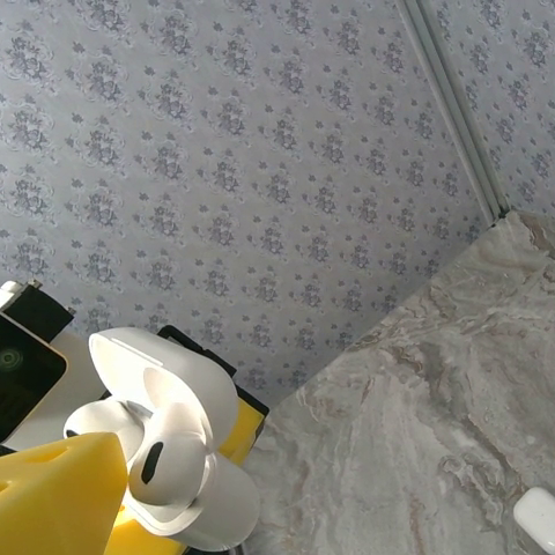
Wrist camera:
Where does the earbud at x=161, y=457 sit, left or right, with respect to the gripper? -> The earbud at x=161, y=457? left.
